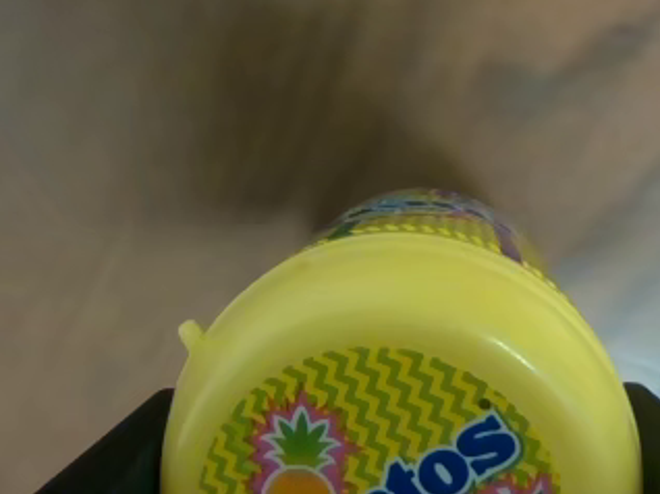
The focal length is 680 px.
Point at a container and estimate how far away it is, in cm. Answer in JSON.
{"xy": [401, 436], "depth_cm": 6.6}
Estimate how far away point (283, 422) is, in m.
0.067
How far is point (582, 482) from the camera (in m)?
0.066
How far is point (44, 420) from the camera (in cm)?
20.2
